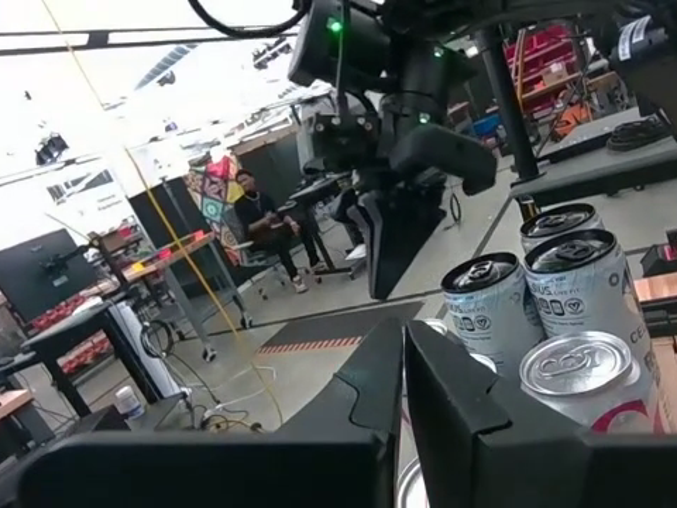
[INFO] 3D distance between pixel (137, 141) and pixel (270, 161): 1.35 m.
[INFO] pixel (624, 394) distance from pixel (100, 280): 3.39 m.
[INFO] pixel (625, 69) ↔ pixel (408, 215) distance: 0.34 m.
